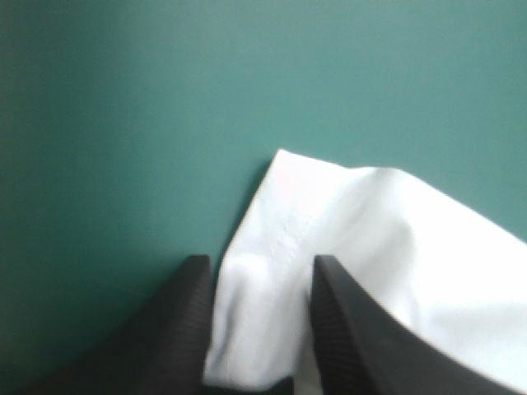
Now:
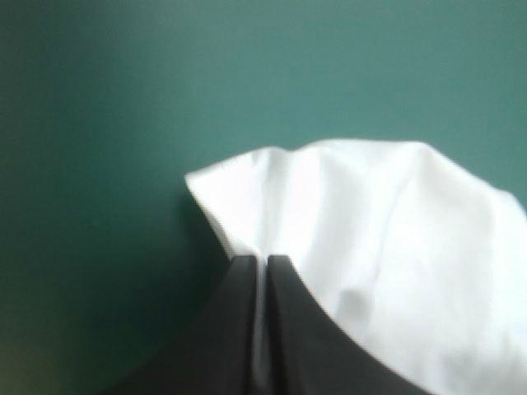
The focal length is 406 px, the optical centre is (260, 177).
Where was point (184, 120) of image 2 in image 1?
[252, 175]
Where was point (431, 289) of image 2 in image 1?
out of view
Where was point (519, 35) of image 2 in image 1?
out of view
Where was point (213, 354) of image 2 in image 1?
on the gripper
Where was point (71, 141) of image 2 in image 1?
[107, 186]
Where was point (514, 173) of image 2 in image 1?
out of view
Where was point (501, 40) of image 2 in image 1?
out of view
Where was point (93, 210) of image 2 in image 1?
[121, 282]
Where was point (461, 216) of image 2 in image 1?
out of view
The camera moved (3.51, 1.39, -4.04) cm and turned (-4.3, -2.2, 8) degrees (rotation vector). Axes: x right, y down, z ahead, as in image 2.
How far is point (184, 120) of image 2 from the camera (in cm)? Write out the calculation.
Match in image 1: (252, 175)
Lens distortion: small
Corrected for the turn = (252, 175) rotated by (4.3, 2.2, -8) degrees = (265, 145)
Parallax in x = 265 - 184 = 81 px
Pixels from centre = 265 - 260 = 5 px
Depth = (focal length × move right - pixels from centre × move ahead) / parallax = (406 × 3.51 - 5 × (-4.04)) / 81 = (1425.06 - (-20.2)) / 81 = 1445.26 / 81 = 17.8 cm
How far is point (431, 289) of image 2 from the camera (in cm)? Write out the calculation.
Match in image 1: out of view, so can't triangulate
Depth ≈ 16.2 cm
